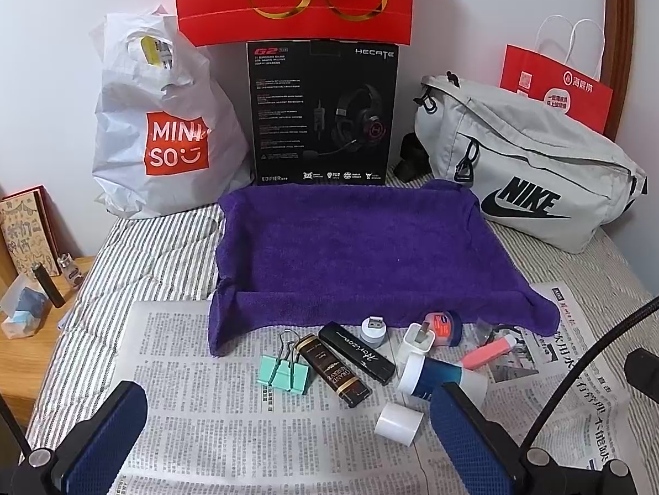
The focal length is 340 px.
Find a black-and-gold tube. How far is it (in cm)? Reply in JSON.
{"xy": [335, 371], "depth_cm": 28.3}
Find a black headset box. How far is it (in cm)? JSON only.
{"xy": [323, 114], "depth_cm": 44.0}
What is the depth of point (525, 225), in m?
0.42
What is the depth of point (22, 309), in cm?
52.7
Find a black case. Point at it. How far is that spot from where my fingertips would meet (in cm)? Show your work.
Where the fingertips would meet: at (289, 375), depth ≈ 13.1 cm
Black case: at (357, 352), depth ≈ 29.6 cm
Forward = object depth - fingertip depth = 29.6 - 13.1 = 16.5 cm
Right of the fingertips ≈ 6.1 cm
Down from the fingertips ≈ 2.3 cm
Distance = √(forward² + right² + down²) = √(16.5² + 6.1² + 2.3²) = 17.7 cm
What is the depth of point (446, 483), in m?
0.21
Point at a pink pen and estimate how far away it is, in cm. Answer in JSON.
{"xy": [489, 353], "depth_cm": 28.4}
